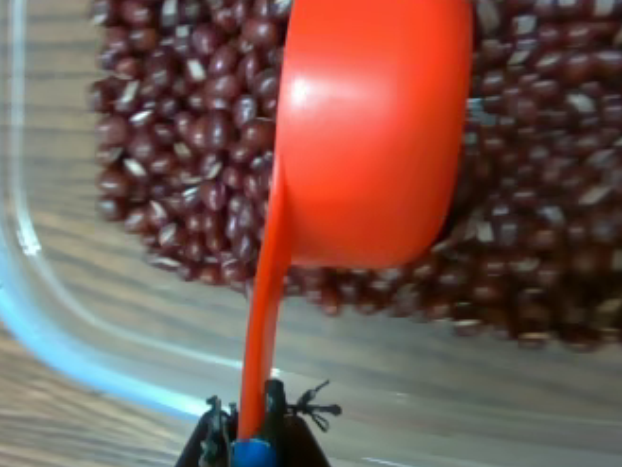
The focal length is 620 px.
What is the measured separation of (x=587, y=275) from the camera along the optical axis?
0.127 meters

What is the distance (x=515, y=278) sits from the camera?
0.132m

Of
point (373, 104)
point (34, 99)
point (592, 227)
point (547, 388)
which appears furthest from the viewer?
point (34, 99)

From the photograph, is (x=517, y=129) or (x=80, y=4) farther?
(x=80, y=4)

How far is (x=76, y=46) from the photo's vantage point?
185 millimetres

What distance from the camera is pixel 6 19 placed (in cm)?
19.0

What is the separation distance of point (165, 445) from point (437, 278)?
11.1cm

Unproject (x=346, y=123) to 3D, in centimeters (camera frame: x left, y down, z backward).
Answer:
(-0.5, -1.7, -9.5)

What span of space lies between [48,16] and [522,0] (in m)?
0.141

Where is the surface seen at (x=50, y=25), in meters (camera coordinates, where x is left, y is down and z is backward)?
(0.082, -0.066, -0.187)

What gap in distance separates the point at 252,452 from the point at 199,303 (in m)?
0.113

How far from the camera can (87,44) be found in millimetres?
184

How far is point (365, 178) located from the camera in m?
0.096

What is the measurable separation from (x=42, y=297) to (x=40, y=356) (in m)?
0.021

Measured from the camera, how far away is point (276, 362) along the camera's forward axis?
18.2 centimetres

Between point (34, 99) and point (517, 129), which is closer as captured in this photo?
point (517, 129)

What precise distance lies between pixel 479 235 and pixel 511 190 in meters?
0.012

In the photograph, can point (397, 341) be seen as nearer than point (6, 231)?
Yes

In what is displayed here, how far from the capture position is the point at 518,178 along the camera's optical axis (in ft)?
0.428

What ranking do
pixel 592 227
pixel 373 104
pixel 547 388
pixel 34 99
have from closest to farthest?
pixel 373 104 → pixel 592 227 → pixel 547 388 → pixel 34 99

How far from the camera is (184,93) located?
0.139 m

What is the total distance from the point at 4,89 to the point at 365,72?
0.149 meters

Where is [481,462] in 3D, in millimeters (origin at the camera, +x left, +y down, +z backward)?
(-46, 62, -171)
